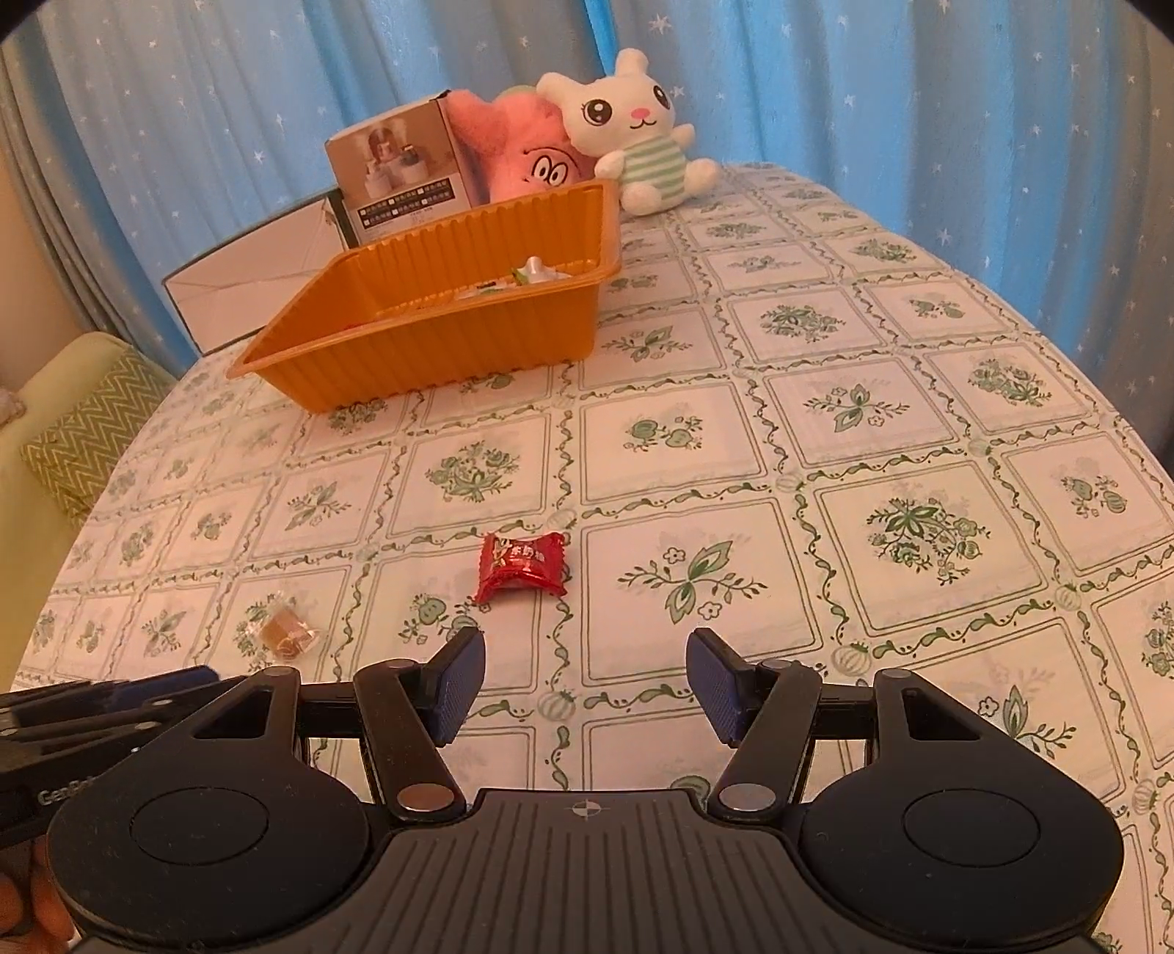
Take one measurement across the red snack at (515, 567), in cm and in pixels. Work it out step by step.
Physical size ≈ 3.4 cm
Edges: (479, 568), (564, 567)
Size in the image = √((564 - 479)² + (568 - 567)²) = 85 px
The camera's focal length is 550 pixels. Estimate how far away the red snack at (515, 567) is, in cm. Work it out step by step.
Distance from the camera = focal length · physical size / size in the image = 550 · 3.4 / 85 = 22.0 cm
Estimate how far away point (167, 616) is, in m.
0.26
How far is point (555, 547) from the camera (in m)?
0.22
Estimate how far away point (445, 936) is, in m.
0.04
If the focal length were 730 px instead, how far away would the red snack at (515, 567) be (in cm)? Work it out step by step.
Distance from the camera = focal length · physical size / size in the image = 730 · 3.4 / 85 = 29.2 cm
